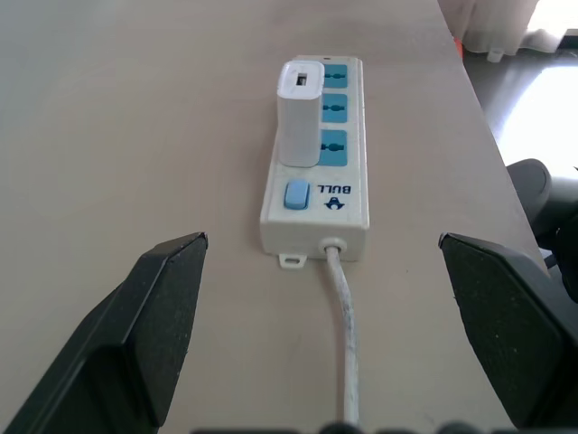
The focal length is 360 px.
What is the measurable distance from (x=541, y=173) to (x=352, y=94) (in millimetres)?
217

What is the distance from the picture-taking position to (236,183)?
242 mm

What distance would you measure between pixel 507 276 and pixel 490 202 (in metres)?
0.18

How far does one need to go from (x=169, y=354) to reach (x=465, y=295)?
7.2 centimetres

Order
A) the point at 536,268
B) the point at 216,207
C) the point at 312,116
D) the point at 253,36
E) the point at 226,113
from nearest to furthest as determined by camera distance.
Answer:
the point at 536,268, the point at 312,116, the point at 216,207, the point at 226,113, the point at 253,36

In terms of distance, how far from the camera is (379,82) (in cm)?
31.5

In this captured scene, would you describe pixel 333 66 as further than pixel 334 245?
Yes

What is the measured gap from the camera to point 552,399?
0.204ft

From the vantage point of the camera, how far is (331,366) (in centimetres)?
16.9

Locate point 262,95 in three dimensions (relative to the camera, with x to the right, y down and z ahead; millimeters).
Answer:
(-23, -105, 303)

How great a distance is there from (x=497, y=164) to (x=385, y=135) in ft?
0.27

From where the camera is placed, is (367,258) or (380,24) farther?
(380,24)

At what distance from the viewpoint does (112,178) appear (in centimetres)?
24.8

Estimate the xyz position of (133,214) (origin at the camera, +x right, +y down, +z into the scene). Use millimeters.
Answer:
(-100, -2, 227)

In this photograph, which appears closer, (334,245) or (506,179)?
(334,245)

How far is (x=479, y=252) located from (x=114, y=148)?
0.859 ft

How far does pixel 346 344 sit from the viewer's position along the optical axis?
0.567 ft

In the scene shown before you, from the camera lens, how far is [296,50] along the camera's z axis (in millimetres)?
348

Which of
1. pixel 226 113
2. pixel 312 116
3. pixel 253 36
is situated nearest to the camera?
pixel 312 116

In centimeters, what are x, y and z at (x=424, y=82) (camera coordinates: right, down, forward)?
(12.0, -12.0, 31.4)

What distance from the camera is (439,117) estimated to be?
285 millimetres

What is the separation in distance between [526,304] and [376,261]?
141mm

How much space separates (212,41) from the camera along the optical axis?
363 millimetres
